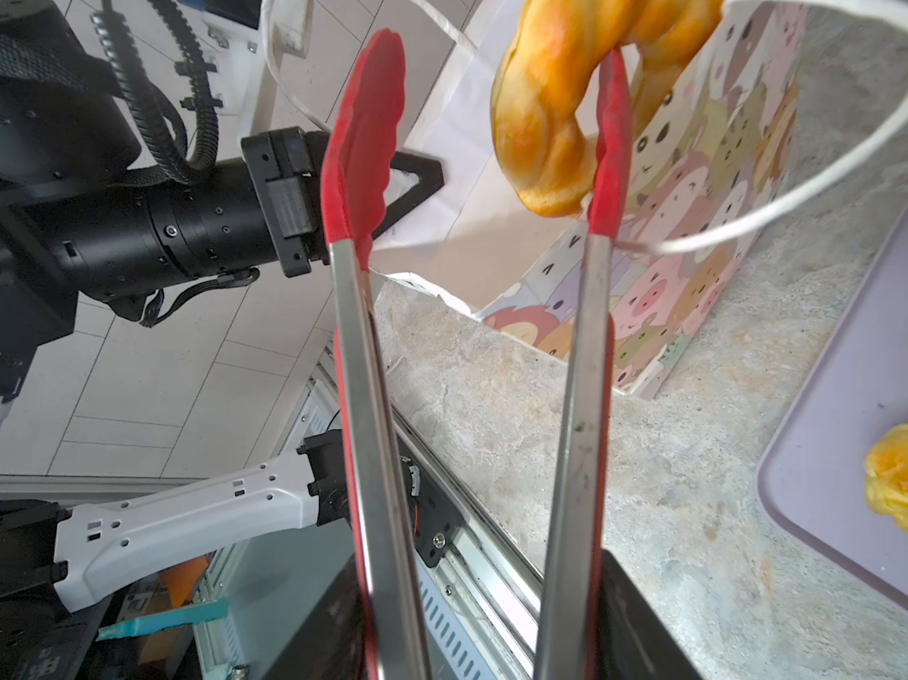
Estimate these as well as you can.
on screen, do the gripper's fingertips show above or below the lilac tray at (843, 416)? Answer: below
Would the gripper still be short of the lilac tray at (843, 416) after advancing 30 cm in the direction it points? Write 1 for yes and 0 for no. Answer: 0
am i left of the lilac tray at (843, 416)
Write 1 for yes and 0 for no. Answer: 1
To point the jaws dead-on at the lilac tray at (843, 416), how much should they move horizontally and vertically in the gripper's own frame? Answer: right 27.4 cm and down 10.4 cm
